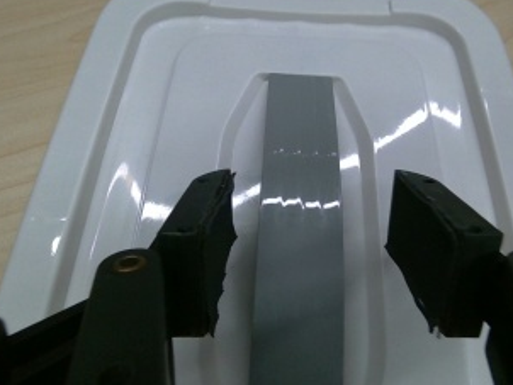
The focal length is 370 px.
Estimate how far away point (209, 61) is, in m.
0.153
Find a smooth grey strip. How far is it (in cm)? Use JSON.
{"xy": [298, 319], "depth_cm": 9.9}
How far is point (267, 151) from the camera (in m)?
0.123
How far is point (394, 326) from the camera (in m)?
0.117
